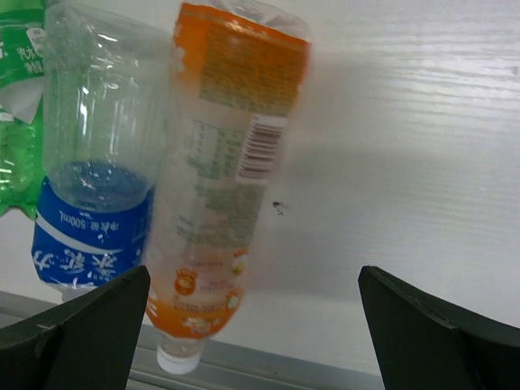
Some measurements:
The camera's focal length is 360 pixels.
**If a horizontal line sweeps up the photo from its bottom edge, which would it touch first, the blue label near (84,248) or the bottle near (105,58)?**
the blue label

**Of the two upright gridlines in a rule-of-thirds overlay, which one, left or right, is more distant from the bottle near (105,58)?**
right

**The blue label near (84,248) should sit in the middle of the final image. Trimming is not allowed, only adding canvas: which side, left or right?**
left

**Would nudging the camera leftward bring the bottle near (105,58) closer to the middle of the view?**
yes

